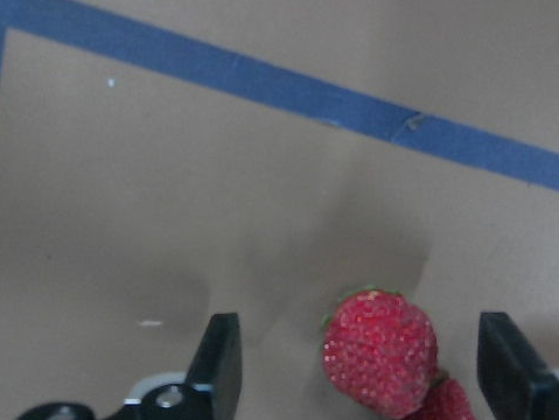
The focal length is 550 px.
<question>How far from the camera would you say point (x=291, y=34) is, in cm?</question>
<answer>Roughly 12.5 cm.</answer>
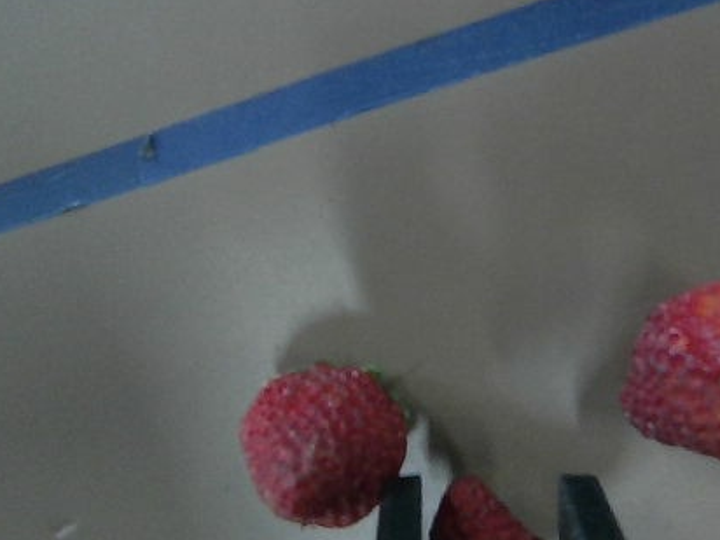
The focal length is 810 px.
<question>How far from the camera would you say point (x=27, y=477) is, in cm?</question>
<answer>Roughly 19.3 cm.</answer>
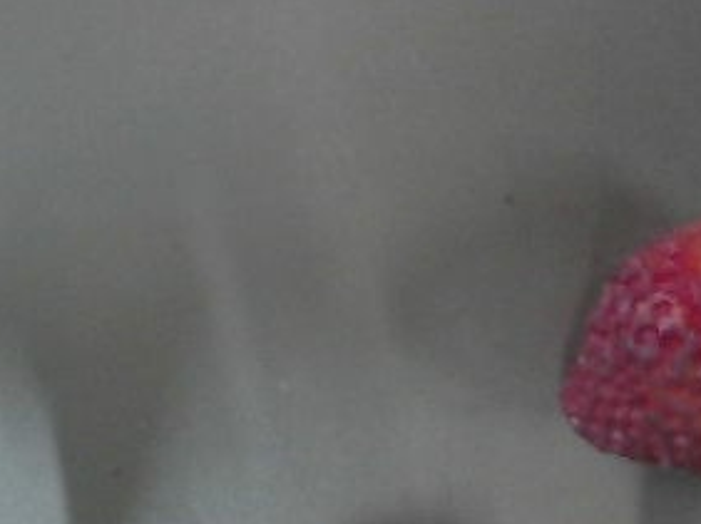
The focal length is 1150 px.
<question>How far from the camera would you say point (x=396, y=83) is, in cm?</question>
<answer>Roughly 14.9 cm.</answer>
